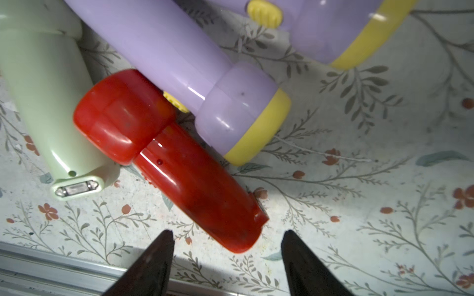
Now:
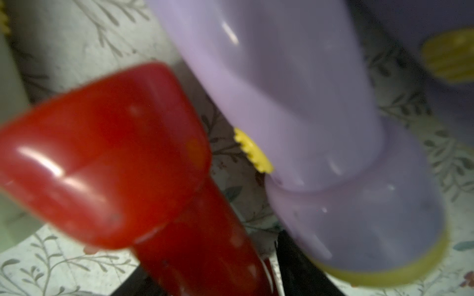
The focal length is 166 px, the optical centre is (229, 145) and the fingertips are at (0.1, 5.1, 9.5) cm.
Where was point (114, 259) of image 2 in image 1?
[140, 215]
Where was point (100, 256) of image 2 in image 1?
[132, 214]
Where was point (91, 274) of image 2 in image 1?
[129, 230]
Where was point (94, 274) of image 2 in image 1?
[131, 230]
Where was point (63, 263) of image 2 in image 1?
[112, 222]
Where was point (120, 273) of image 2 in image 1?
[146, 228]
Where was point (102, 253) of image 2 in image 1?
[133, 211]
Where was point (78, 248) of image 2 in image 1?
[118, 209]
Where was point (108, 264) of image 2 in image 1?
[138, 220]
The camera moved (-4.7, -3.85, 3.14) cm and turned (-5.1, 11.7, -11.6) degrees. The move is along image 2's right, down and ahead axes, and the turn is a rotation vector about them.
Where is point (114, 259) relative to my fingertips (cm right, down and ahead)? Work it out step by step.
Same point in image 1: (140, 215)
Lens distortion: small
With the camera's turn undone = (140, 215) rotated by (5.1, -11.7, 11.6) degrees = (81, 182)
Shift in y = 182 - 259 = -77 px
Pixels from centre = 182 - 145 = 37 px
Depth = (focal length · move down - pixels from centre · move ahead) / shift = (166 · (-3.85) - 37 · 3.14) / (-77) = (-639.1 - 116.18) / (-77) = -755.28 / (-77) = 9.8 cm
Right of the camera ≈ -6.8 cm
Down from the camera ≈ 6.3 cm
From the fingertips = (right, down, depth) - fingertips = (-6.8, 6.3, 9.8) - (0.1, 5.1, 9.5) = (-6.9, 1.2, 0.3) cm
Between the fingers? no
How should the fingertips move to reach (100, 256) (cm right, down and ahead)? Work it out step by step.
Same point in image 1: (132, 214)
Lens distortion: small
With the camera's turn undone = (132, 214) rotated by (5.1, -11.7, 11.6) degrees = (71, 180)
Shift in y = 180 - 256 = -76 px
Pixels from centre = 180 - 145 = 35 px
Depth = (focal length · move down - pixels from centre · move ahead) / shift = (166 · (-3.85) - 35 · 3.14) / (-76) = (-639.1 - 109.9) / (-76) = -749 / (-76) = 9.9 cm
Right of the camera ≈ -7.7 cm
Down from the camera ≈ 6.2 cm
From the fingertips = (right, down, depth) - fingertips = (-7.7, 6.2, 9.9) - (0.1, 5.1, 9.5) = (-7.8, 1.1, 0.4) cm
Between the fingers? no
